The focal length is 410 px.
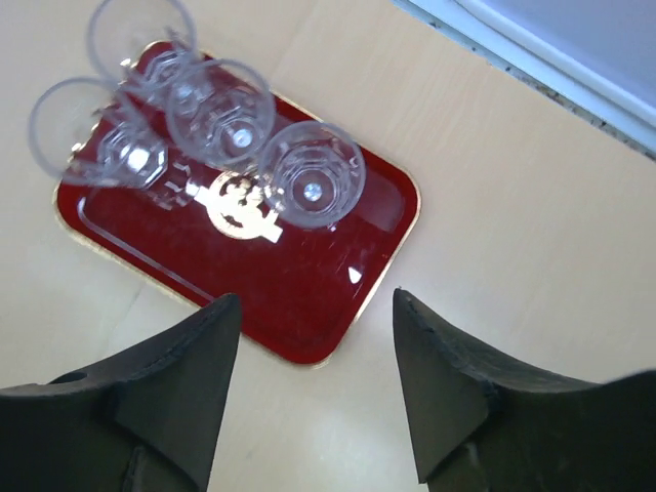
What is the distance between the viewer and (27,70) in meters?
0.307

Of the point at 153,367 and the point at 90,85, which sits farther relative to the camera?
the point at 90,85

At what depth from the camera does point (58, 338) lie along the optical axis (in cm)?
30.7

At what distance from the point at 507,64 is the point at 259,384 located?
0.318 m

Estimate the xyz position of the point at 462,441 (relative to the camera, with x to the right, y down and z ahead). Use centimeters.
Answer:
(2.4, 3.5, 7.3)

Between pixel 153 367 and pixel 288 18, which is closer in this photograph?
pixel 153 367

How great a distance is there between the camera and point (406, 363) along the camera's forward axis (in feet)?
0.410

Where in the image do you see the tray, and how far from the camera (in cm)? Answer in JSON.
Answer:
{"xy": [308, 297], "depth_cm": 30.7}

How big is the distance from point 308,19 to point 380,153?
0.118 m

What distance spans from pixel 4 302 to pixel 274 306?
0.678ft

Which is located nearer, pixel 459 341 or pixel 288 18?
pixel 459 341

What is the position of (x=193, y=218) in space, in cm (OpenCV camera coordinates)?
(-10.4, -2.3, 30.7)

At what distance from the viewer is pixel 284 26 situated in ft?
1.024

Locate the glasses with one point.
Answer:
(308, 176)

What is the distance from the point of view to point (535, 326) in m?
0.315

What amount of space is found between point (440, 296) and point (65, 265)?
0.948 ft

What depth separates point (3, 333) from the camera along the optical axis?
1.003ft

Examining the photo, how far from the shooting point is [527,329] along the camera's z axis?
0.315m

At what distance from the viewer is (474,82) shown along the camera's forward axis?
1.034ft
